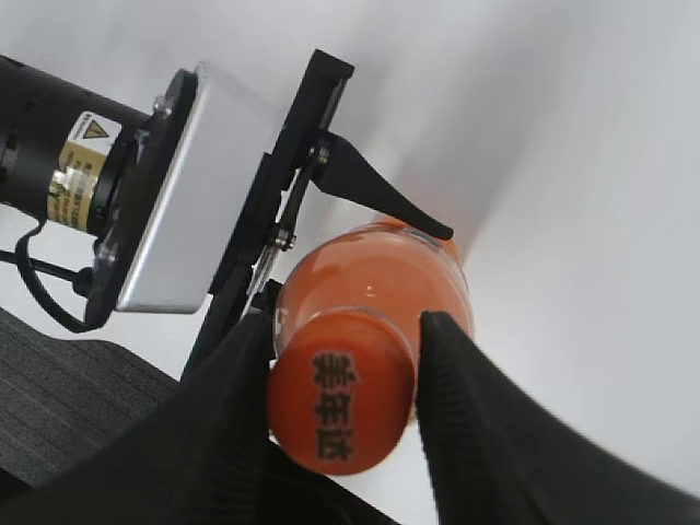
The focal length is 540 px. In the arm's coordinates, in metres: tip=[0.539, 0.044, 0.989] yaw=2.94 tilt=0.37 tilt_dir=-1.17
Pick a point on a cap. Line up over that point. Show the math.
Cap: pixel (340, 406)
Going straight down, the gripper lands at: (347, 355)
Error right in the picture ≈ 0.003 m
Error up in the picture ≈ -0.004 m
Picture right, in the arm's axes = (cos(yaw), sin(yaw)) = (cos(2.94), sin(2.94)) = (-0.980, 0.200)
Picture up, in the arm's axes = (-sin(yaw), cos(yaw)) = (-0.200, -0.980)
Move = error right · picture right + error up · picture up = 0.003 · (-0.980, 0.200) + (-0.004) · (-0.200, -0.980) = (-0.002, 0.005) m
Target = tip + move = (0.539, 0.044) + (-0.002, 0.005) = (0.537, 0.049) m
Distance to move = √((-0.002)² + 0.005²) = 0.005 m
Lined up to begin with (within 0.02 m)? 0.005 < 0.02, so yes
